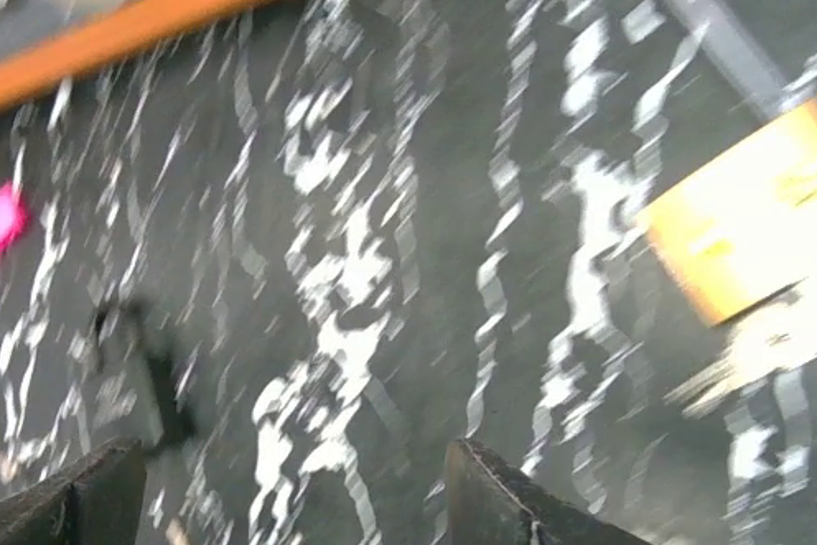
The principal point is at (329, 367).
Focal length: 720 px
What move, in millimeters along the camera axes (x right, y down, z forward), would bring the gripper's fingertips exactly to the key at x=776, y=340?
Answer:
[151, -27, 78]
